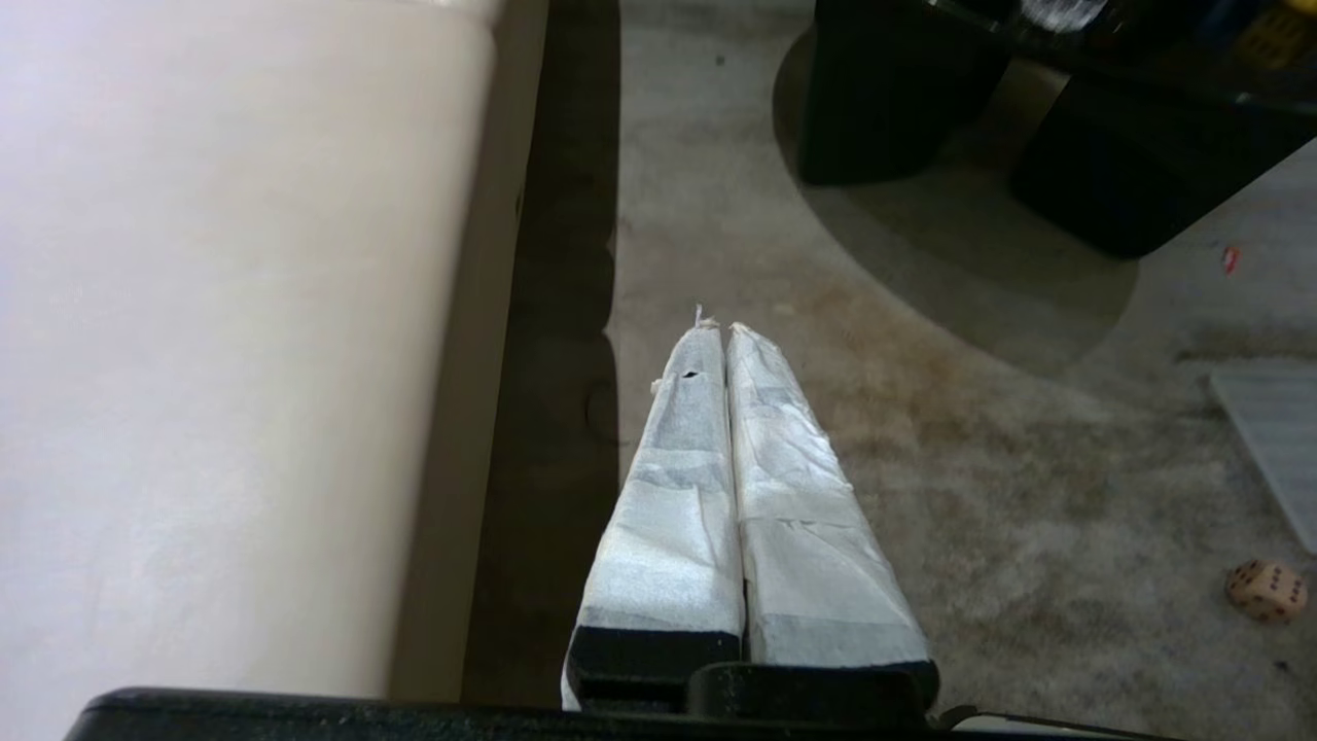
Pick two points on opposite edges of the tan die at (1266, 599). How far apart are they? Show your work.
True span: about 6.9 cm
Endpoints: (1266, 560), (1266, 623)
Span in the image = 623 - 560 = 63 px
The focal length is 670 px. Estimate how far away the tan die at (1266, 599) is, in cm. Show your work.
Distance from the camera = focal length * true span / span in the image = 670 * 6.9 / 63 = 73.4 cm
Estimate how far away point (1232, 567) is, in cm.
77.7
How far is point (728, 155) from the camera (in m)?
1.097
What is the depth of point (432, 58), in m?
0.482
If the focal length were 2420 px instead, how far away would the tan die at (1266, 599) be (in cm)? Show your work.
Distance from the camera = focal length * true span / span in the image = 2420 * 6.9 / 63 = 265.0 cm
